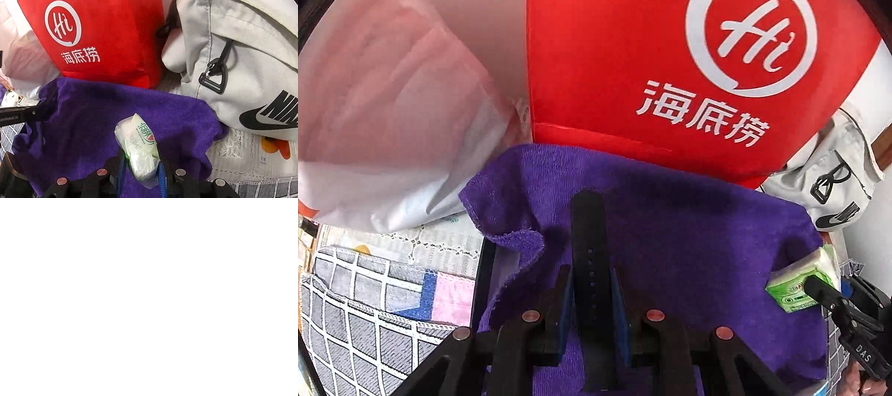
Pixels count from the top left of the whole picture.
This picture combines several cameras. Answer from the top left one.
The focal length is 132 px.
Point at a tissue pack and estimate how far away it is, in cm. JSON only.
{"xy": [138, 143], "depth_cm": 9.7}
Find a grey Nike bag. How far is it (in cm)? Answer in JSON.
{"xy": [246, 58], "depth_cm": 9.2}
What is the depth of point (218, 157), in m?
0.148
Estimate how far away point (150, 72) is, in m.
0.190
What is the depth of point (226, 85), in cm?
12.2
